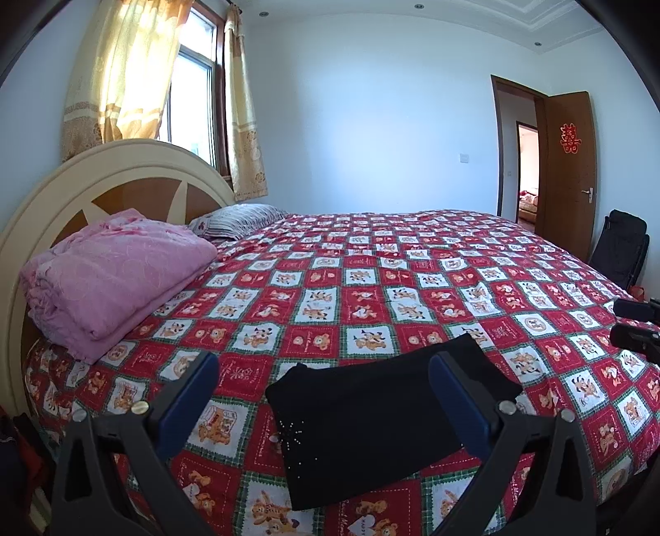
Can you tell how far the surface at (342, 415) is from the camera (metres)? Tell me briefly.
Somewhere near 0.24 m.
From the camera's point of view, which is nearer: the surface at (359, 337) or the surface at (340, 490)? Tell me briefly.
Looks like the surface at (340, 490).
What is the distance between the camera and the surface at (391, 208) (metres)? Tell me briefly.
Its depth is about 2.33 m.
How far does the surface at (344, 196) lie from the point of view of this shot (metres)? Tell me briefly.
Around 2.34 m.
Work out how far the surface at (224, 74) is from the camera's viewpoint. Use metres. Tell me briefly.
Roughly 1.36 m from the viewpoint.
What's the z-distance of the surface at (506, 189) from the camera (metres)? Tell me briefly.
Depth: 3.29 m.
